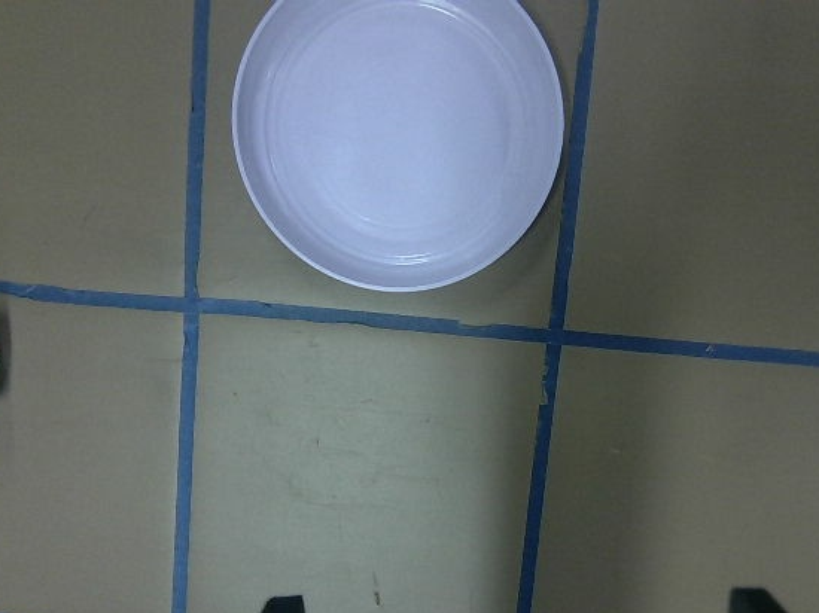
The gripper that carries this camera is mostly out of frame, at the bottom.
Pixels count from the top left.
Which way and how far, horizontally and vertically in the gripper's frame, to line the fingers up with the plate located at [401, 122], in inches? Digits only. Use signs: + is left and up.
(2.0, 7.0)
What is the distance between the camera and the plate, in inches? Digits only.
17.3
